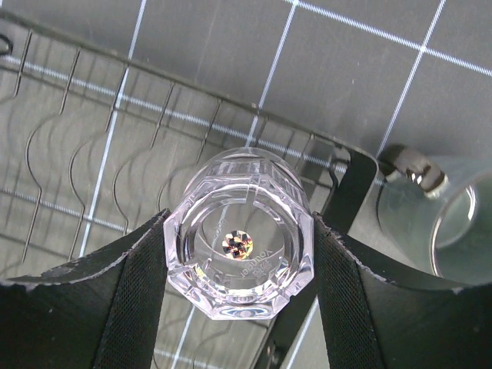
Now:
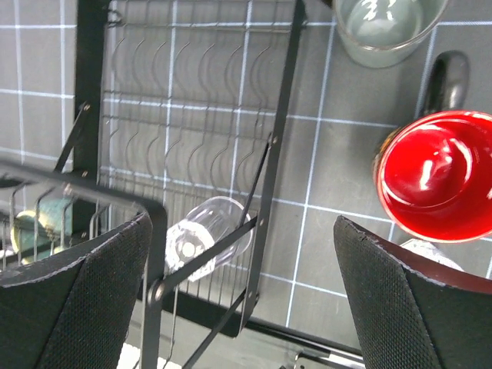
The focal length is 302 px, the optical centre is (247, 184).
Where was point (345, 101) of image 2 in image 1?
hidden
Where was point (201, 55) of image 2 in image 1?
[161, 159]
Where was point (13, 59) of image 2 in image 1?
out of view
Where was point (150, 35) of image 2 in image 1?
[70, 97]
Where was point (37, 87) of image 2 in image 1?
out of view
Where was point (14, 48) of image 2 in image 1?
out of view
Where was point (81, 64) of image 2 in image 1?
out of view
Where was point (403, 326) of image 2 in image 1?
on the gripper
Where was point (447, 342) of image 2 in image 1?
on the gripper
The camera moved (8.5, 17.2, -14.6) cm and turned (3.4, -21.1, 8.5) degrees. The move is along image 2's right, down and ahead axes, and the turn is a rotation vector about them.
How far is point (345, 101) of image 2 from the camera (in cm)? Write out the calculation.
Match in image 1: hidden, so can't triangulate
Estimated depth ≈ 35.1 cm
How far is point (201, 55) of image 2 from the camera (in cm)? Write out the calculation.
Match in image 1: (161, 159)
Lens distortion: small
With the camera's turn undone = (161, 159) rotated by (-3.4, 21.1, -8.5) degrees = (273, 182)
Disparity in y = 182 − 55 = 127 px
Pixels from centre = 182 − 184 = -2 px
Depth = (focal length × move down − pixels from centre × move ahead) / disparity = (302 × 17.2 − (-2) × (-14.6)) / 127 = (5194.4 − 29.2) / 127 = 5165.2 / 127 = 40.7 cm
